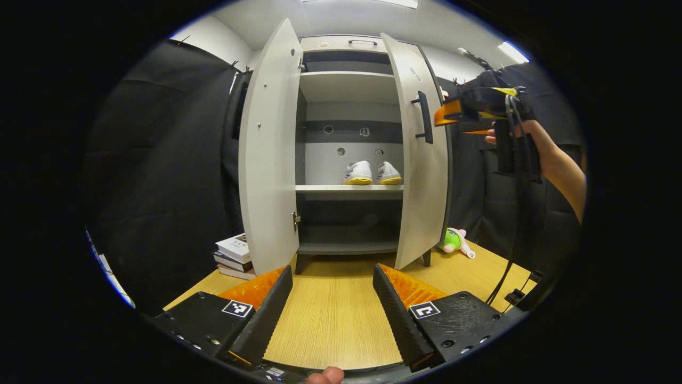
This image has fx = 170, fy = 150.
Could you work out the distance between the wooden table at 330,315 and the spot at 259,151, in cm? Leave out the unit.
51.4
does the camera sit more than 20 cm from the wooden table at 330,315
(yes/no)
yes
What's the camera-distance offset of the spot at 381,90 beyond the spot at 407,217, in cm? Leave out the unit.
26.1
Can you tell how far the spot at 373,162 is from the camera, in cm? Leave out the unit.
84.5
